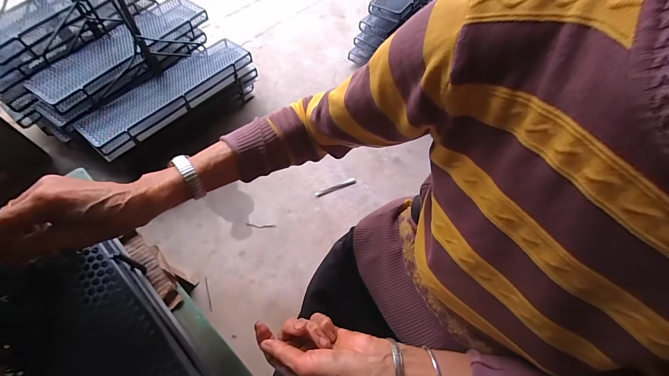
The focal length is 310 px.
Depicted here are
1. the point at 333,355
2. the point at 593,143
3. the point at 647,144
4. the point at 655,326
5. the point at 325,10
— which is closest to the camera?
the point at 647,144

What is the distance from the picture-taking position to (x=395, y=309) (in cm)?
42.8

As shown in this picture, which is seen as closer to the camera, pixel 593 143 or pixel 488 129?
pixel 593 143

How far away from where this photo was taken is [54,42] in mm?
1049

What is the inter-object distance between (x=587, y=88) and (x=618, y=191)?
0.055 m

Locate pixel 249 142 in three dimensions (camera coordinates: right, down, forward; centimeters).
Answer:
(-10.4, -5.6, 37.8)

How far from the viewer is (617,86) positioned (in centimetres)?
14.3

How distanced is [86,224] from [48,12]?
1268 mm

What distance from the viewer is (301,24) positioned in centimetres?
175.9

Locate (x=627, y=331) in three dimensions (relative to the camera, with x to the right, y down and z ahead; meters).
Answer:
(0.190, 0.093, 0.201)

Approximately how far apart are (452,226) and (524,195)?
0.287 feet

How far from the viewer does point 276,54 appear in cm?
164.4

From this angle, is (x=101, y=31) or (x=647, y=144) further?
(x=101, y=31)

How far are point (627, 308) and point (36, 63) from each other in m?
1.480

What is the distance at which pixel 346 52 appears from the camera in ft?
5.514

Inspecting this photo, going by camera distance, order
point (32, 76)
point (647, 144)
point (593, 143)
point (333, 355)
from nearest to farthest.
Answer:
1. point (647, 144)
2. point (593, 143)
3. point (333, 355)
4. point (32, 76)

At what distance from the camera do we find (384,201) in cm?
122.5

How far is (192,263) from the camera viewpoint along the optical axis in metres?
1.025

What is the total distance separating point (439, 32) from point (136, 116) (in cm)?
109.8

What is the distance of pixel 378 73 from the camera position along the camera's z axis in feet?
0.893

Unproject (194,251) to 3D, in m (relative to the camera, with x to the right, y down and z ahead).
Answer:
(-0.472, 0.214, 1.044)

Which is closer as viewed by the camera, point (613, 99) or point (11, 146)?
point (613, 99)

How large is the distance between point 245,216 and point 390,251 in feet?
2.698
